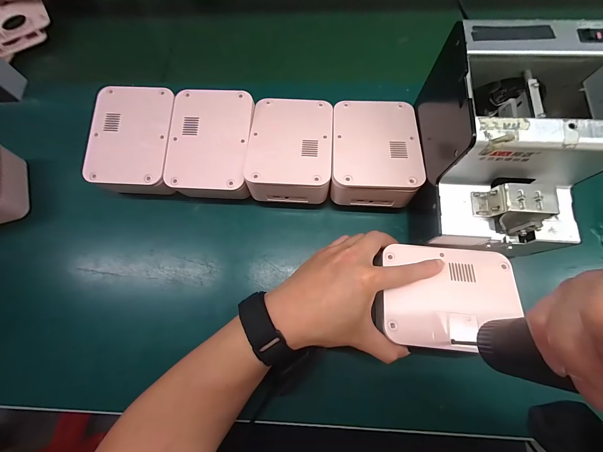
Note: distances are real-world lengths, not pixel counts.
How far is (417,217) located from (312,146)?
15.2cm

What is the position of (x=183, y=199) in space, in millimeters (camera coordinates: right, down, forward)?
(-157, -35, 353)

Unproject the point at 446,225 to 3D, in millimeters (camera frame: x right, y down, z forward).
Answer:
(136, -1, 249)

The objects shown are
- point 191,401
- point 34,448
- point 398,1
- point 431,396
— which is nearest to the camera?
point 191,401

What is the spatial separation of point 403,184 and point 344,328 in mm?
157

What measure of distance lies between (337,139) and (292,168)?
0.064 m

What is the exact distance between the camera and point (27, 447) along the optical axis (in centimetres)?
83.7

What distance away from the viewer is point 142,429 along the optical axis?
0.215m

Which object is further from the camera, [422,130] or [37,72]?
[37,72]

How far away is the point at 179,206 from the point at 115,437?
0.241 metres

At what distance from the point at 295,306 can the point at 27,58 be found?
598 mm

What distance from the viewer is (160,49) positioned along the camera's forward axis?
1.516 ft

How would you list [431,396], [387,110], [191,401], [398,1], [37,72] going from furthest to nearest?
[398,1], [37,72], [387,110], [431,396], [191,401]

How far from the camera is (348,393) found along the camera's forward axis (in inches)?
11.29

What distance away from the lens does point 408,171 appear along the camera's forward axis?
28.4cm

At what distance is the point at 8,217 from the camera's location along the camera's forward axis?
332 millimetres

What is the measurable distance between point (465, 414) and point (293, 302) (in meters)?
0.216

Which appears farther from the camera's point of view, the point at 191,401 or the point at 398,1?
the point at 398,1

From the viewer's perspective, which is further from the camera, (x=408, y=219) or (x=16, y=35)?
(x=16, y=35)

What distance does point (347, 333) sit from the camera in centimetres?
22.9

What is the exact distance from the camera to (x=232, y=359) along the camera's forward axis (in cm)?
22.6

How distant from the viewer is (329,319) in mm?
223

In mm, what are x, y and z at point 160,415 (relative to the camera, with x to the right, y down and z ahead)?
(-115, 155, 217)
